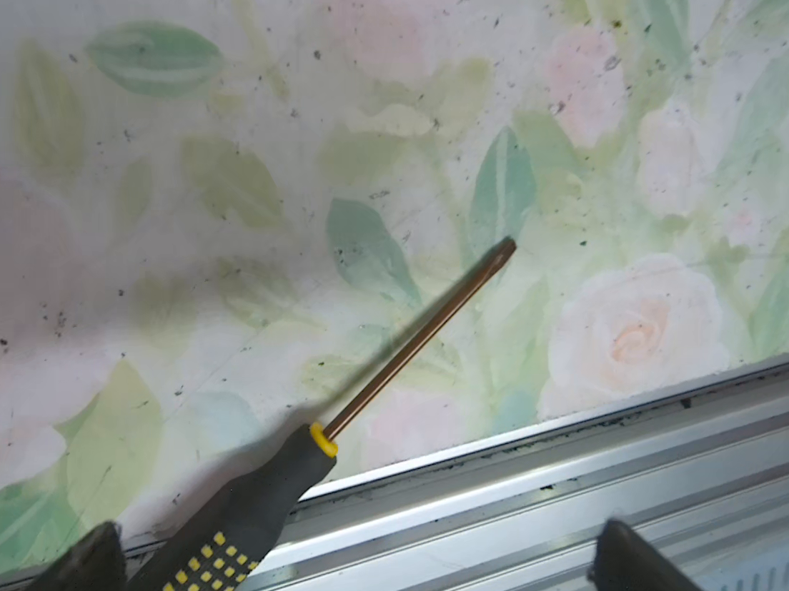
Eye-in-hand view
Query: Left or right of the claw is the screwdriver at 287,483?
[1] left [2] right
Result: [1] left
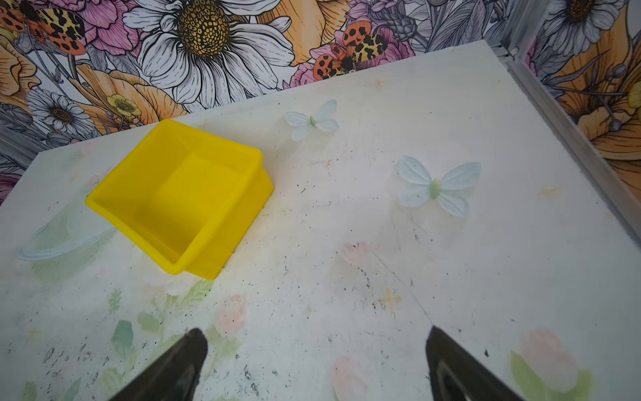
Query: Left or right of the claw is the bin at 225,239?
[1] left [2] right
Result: [1] left
